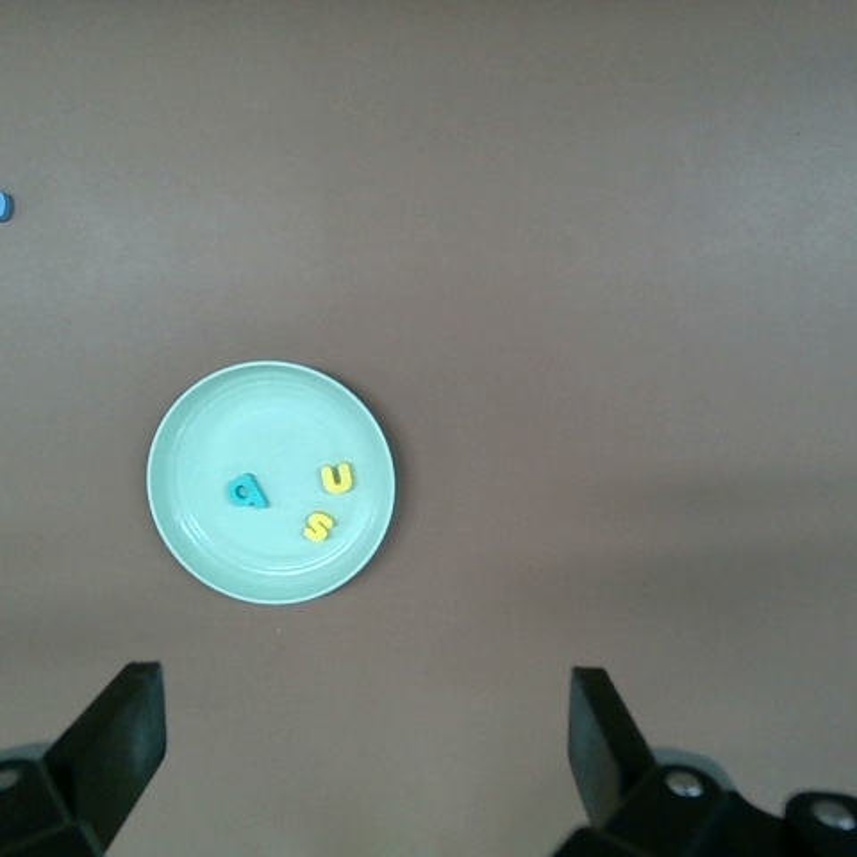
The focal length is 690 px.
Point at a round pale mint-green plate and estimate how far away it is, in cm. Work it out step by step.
Position in the image: (268, 420)
Endpoints: (147, 482), (395, 482)
Size in the image = 395 − 147 = 248 px
Physical size ≈ 19.9 cm
Depth = focal length × physical size / size in the image = 690 × 19.9 / 248 = 55.4 cm
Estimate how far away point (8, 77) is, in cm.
53.0
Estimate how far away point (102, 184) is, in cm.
54.1
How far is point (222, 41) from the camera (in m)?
0.526
